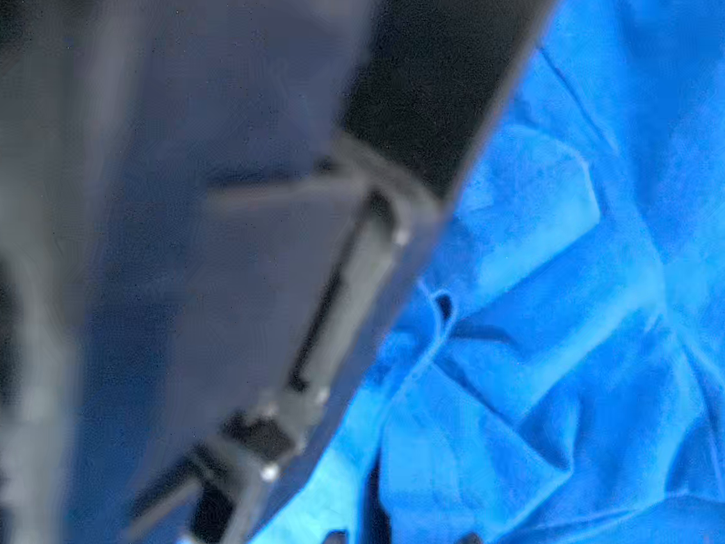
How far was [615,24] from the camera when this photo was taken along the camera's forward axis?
117mm

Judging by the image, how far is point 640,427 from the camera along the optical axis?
0.102 m

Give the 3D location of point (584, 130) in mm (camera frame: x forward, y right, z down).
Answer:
(115, 61, -36)

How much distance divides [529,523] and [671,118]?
10.4cm

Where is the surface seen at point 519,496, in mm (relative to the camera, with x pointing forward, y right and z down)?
(102, 39, 53)

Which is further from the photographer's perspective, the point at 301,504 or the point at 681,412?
the point at 301,504

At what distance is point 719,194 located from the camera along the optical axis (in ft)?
0.335

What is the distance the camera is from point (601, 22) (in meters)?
0.118

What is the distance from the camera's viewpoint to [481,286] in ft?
0.349

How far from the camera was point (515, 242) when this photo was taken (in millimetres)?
104

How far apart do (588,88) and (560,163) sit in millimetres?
28

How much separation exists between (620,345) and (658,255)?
24 mm

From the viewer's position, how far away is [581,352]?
10.5 cm

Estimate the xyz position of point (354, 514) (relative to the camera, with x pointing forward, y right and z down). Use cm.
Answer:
(11.8, -0.2, 6.3)

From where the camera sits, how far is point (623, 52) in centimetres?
11.5

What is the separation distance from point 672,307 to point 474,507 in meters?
0.071

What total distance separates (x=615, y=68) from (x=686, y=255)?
0.051 metres

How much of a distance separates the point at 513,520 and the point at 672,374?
0.172 ft

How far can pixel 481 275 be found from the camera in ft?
0.346
